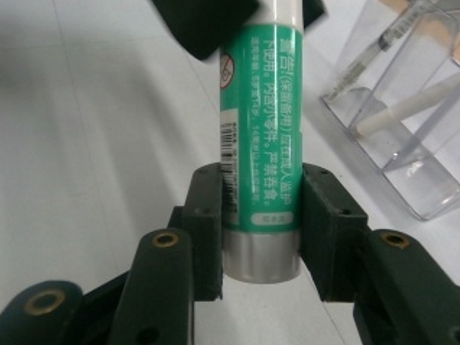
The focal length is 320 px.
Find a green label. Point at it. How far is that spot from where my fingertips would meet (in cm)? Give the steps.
Where the fingertips would meet: pixel (257, 190), depth ≈ 11.2 cm
Green label: pixel (261, 57), depth ≈ 7.4 cm
Forward = object depth − fingertip depth = 7.4 − 11.2 = -3.8 cm
Right of the fingertips ≈ -0.2 cm
Down from the fingertips ≈ -3.4 cm
Distance = √(forward² + right² + down²) = √((-3.8)² + (-0.2)² + (-3.4)²) = 5.1 cm
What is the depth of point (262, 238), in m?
0.079
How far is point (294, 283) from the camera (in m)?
0.167
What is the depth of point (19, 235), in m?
0.156
